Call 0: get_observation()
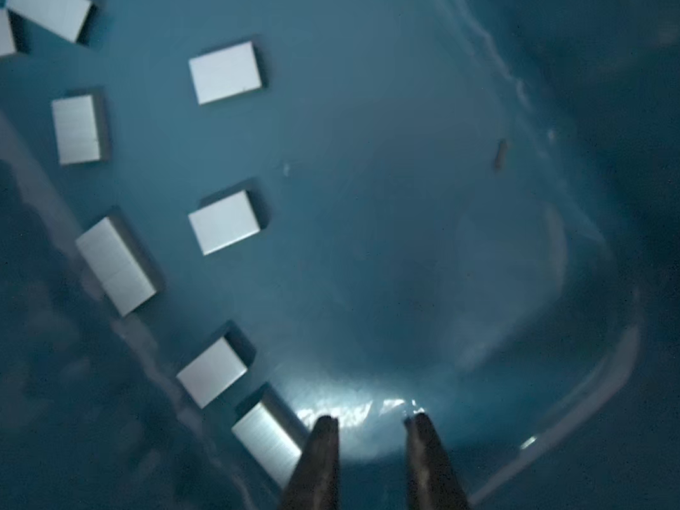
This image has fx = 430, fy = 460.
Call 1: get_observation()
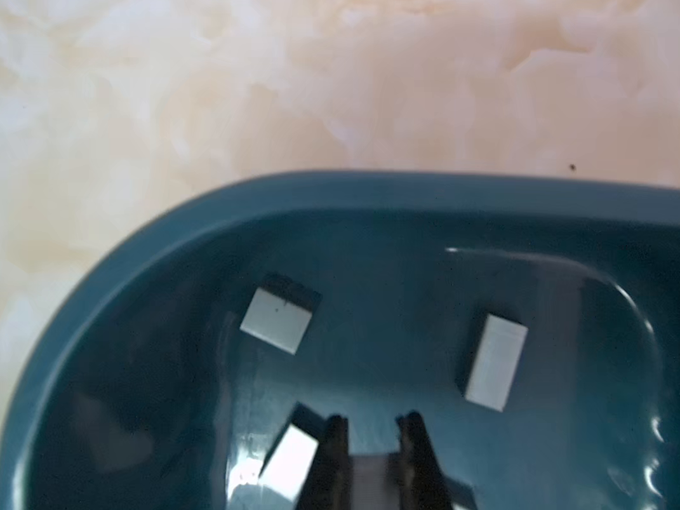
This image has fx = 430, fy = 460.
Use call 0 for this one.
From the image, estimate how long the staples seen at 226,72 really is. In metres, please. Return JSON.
{"answer_m": 0.020}
